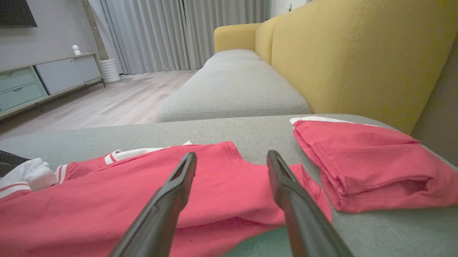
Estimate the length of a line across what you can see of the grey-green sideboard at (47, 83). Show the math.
Physical size ≈ 38.4 cm
Edge pixels: (42, 62), (51, 98)
Apparent size = √((51 - 42)² + (98 - 62)²) = 37 px
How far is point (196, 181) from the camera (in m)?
0.200
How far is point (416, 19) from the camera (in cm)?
38.4
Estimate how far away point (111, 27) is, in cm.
318.4
